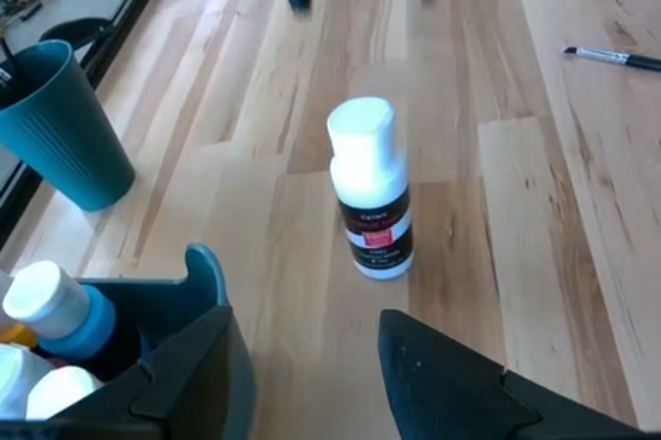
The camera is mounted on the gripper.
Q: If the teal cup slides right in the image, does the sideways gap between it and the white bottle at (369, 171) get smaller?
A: yes
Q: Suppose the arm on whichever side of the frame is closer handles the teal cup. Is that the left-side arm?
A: yes
